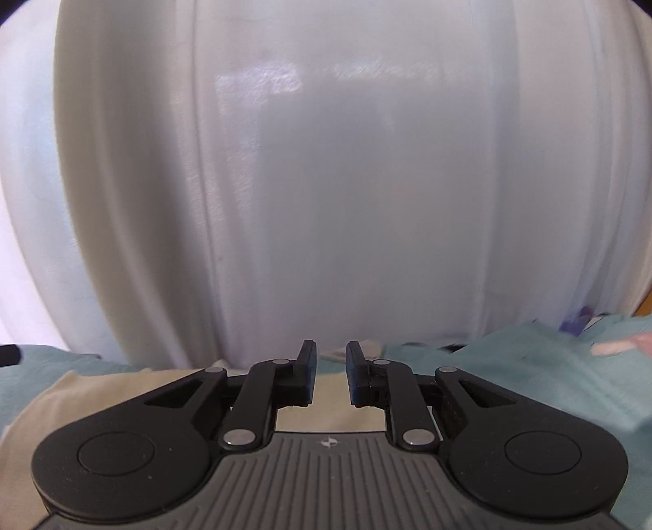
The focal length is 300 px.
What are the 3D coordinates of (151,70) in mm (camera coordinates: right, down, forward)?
(-177, -204, 206)

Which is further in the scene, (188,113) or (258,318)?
(258,318)

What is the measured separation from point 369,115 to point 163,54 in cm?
21.8

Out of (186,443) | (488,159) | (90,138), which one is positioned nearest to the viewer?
(186,443)

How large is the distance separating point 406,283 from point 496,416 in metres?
0.29

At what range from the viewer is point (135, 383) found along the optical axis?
0.24m

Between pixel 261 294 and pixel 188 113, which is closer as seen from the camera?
pixel 188 113

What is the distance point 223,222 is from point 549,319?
1.502 ft

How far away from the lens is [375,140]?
0.27 m

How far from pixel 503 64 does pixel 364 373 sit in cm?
32.8

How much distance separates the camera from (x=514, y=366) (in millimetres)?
233

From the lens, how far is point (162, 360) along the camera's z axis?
32.3 centimetres

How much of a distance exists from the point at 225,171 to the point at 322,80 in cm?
12.8

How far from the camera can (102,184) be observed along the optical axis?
0.727ft

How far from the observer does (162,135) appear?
24.3 cm

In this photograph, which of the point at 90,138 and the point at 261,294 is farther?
the point at 261,294

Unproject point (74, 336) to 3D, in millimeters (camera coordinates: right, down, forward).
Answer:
(-382, 87, 325)

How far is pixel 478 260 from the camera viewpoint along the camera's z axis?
1.086 ft

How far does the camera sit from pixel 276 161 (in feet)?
0.89

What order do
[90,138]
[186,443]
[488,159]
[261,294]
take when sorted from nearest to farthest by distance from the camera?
[186,443]
[90,138]
[488,159]
[261,294]

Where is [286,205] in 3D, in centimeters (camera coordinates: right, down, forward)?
(-4.5, -7.2, 29.3)

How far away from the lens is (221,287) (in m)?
0.32

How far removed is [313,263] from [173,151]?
19.0cm
